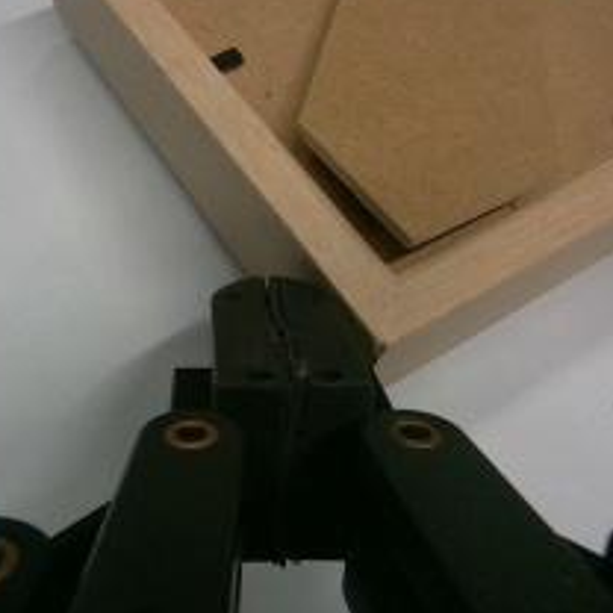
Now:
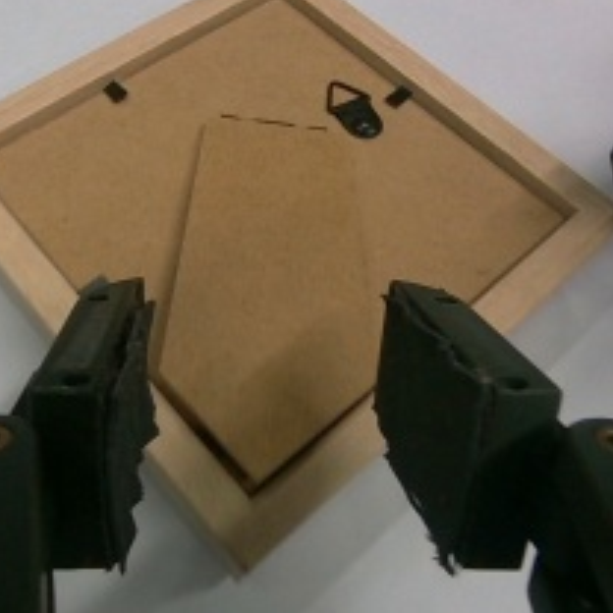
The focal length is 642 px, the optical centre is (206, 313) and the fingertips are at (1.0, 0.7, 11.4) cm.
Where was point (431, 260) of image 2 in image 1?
out of view
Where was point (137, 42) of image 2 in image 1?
out of view
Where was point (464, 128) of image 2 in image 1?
out of view
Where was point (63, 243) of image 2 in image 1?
[194, 18]
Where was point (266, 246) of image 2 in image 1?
[430, 31]
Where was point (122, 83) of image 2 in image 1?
out of view
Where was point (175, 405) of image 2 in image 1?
[313, 159]
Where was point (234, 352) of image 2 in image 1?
[388, 117]
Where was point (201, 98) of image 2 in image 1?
out of view
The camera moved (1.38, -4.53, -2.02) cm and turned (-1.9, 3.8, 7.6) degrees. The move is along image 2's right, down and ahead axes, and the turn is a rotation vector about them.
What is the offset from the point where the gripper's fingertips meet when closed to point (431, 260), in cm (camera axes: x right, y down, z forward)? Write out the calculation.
Same point in image 1: out of view, so can't triangulate
Estimated depth ≈ 14.4 cm
Right of the camera = (x − centre x) × depth ÷ focal length = (431 − 206) × 14.4 ÷ 642 = 5.0 cm
Down from the camera = (y − centre y) × depth ÷ focal length = (260 − 313) × 14.4 ÷ 642 = -1.2 cm
From the fingertips = (right, down, depth) − fingertips = (5.0, -1.2, 14.4) − (1.0, 0.7, 11.4) = (4.0, -1.9, 3.0) cm
Between the fingers? no
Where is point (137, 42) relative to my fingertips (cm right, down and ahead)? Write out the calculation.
Same point in image 1: out of view, so can't triangulate
Estimated depth ≈ 16.8 cm
Right of the camera = (x − centre x) × depth ÷ focal length = (137 − 206) × 16.8 ÷ 642 = -1.8 cm
Down from the camera = (y − centre y) × depth ÷ focal length = (42 − 313) × 16.8 ÷ 642 = -7.1 cm
From the fingertips = (right, down, depth) − fingertips = (-1.8, -7.1, 16.8) − (1.0, 0.7, 11.4) = (-2.8, -7.8, 5.4) cm
Between the fingers? no
